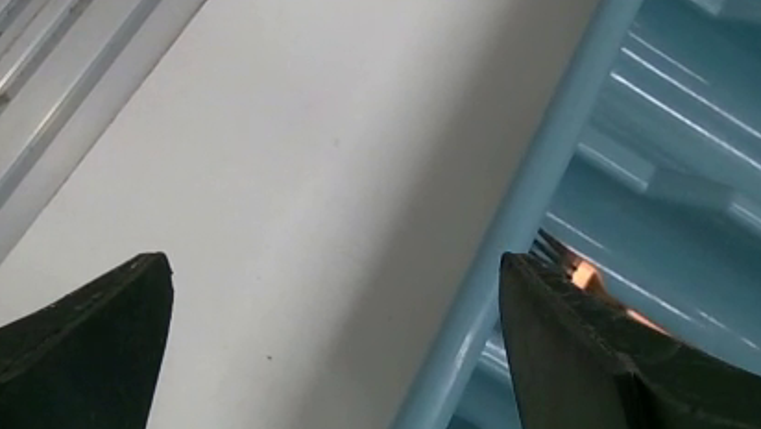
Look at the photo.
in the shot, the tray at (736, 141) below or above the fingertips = Above.
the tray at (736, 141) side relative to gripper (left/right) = Right.
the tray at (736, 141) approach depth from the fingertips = 215 mm.
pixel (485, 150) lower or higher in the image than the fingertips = Higher.
